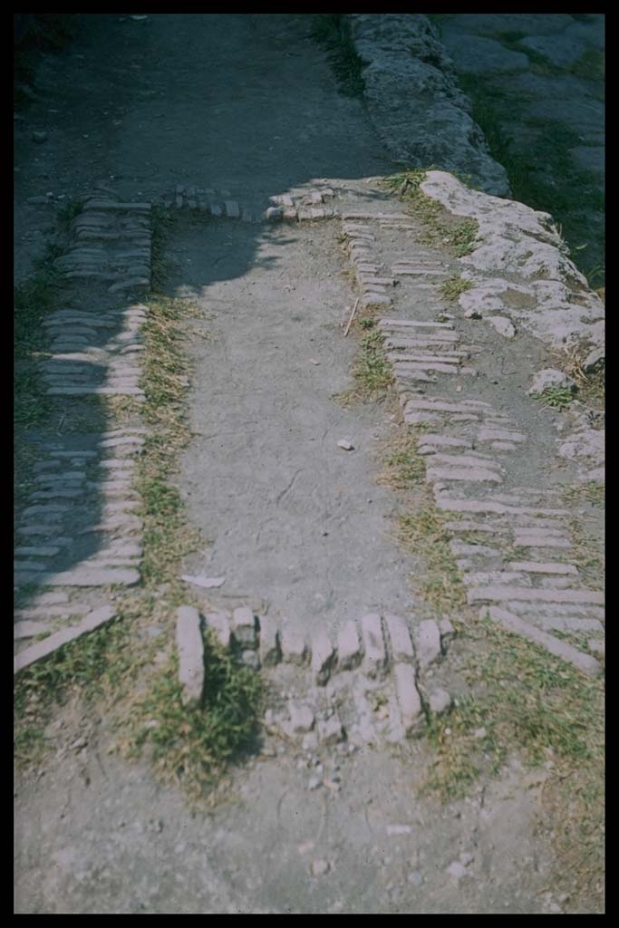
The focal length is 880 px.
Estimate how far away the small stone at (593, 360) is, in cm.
502.0
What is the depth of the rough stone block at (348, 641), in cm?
326.6
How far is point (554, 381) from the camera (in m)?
4.87
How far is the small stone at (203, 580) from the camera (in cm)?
347.9
